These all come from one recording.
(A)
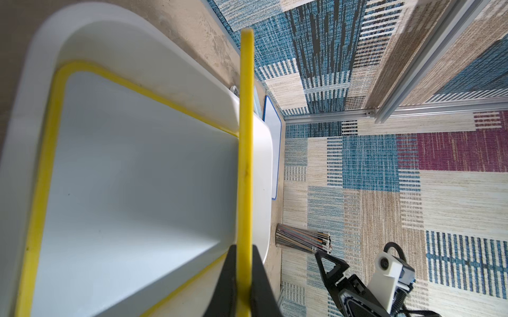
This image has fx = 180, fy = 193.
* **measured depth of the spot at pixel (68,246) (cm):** 12.4
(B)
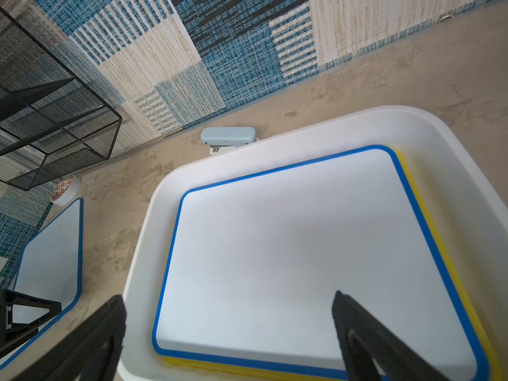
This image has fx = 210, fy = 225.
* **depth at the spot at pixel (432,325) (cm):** 19.5
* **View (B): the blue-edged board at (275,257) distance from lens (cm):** 25.8
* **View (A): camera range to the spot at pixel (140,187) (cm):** 17.3
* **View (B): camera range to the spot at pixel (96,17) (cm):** 35.8
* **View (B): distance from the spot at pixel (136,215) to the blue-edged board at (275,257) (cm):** 32.0
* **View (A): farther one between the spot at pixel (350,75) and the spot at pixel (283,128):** spot at pixel (283,128)
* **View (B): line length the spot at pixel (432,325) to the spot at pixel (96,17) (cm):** 61.1
